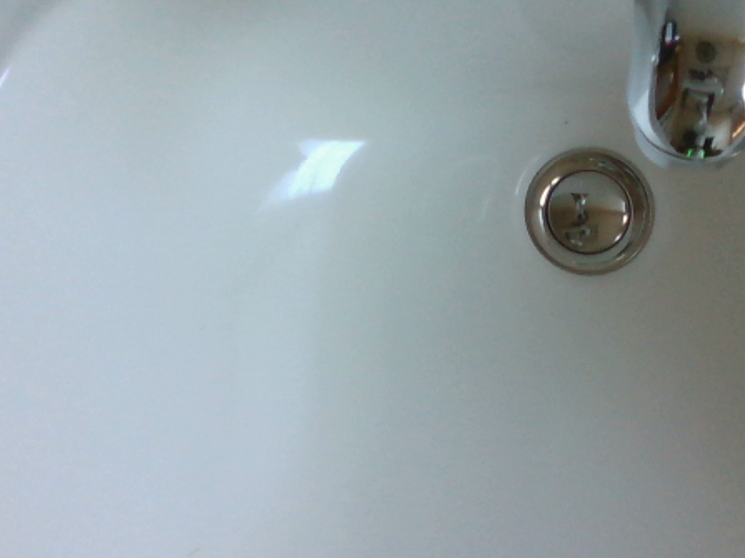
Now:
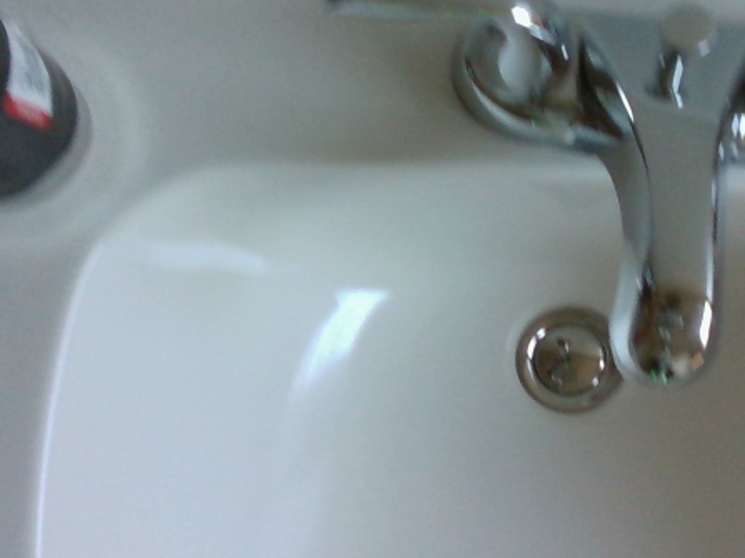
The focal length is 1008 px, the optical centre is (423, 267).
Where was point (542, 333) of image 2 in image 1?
[553, 184]
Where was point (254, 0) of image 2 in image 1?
out of view
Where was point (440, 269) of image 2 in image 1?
[424, 110]
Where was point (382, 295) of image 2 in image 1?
[356, 146]
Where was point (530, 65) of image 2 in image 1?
out of view
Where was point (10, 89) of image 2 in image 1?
out of view
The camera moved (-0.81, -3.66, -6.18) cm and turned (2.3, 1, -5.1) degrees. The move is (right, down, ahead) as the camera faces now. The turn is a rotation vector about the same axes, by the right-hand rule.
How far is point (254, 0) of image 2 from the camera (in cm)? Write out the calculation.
In image 1: out of view, so can't triangulate
Depth by eye: about 38.9 cm
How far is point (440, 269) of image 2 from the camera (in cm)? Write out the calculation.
In image 1: (424, 110)
Lens distortion: small
Corrected for the turn = (424, 110) rotated by (-2.3, -1, 5.1) degrees = (419, 151)
Parallax in y = 151 - 269 = -118 px
Pixels from centre = 151 - 267 = -116 px
Depth = (focal length * move down - pixels from centre * move ahead) / parallax = (1008 * (-3.66) - (-116) * (-6.18)) / (-118) = (-3689.28 - 716.88) / (-118) = -4406.16 / (-118) = 37.3 cm
